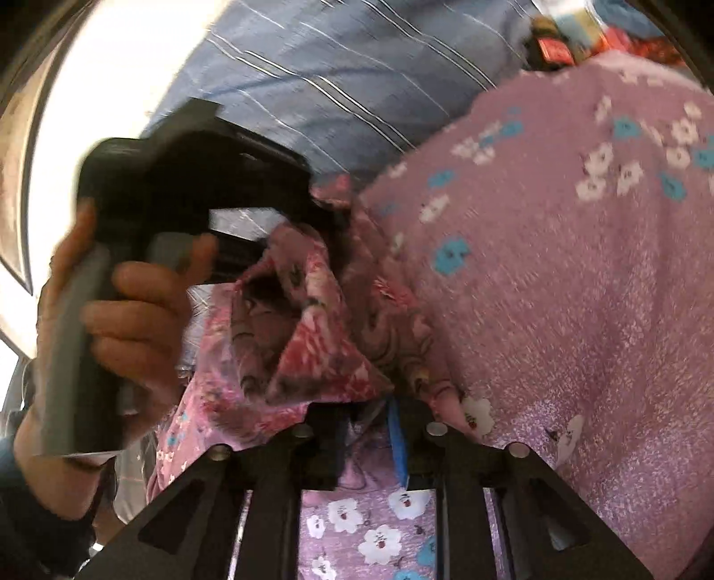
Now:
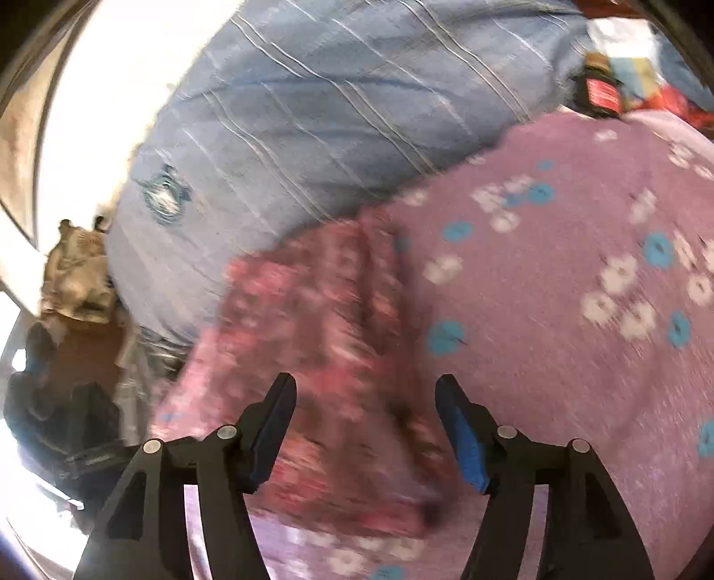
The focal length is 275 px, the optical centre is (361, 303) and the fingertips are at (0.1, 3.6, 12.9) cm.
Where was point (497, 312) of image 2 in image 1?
[493, 220]
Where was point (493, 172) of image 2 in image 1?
[466, 130]
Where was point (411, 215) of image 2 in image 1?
[397, 183]
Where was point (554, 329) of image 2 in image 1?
[553, 215]
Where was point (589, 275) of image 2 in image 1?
[572, 169]
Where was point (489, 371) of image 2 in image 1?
[501, 267]
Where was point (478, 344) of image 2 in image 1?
[485, 252]
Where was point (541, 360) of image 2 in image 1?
[554, 243]
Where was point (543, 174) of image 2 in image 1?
[511, 117]
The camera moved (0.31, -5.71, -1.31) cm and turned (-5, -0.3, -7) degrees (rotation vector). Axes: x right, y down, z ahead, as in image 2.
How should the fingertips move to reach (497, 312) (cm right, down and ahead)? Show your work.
Match in image 1: (493, 220)
Lens distortion: too large to triangulate
Estimated depth ≈ 15.3 cm
Right of the camera ≈ 8.3 cm
Down from the camera ≈ 0.6 cm
From the fingertips = (right, down, depth) − fingertips = (8.3, 0.6, 15.3) − (0.1, 3.6, 12.9) = (8.2, -3.0, 2.4) cm
Would the fingertips close on that exact spot? no
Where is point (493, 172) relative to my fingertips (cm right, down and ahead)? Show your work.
Match in image 1: (466, 130)
Lens distortion: too large to triangulate
Estimated depth ≈ 22.3 cm
Right of the camera ≈ 12.9 cm
Down from the camera ≈ -12.7 cm
From the fingertips = (right, down, depth) − fingertips = (12.9, -12.7, 22.3) − (0.1, 3.6, 12.9) = (12.8, -16.3, 9.4) cm
Would the fingertips close on that exact spot? no
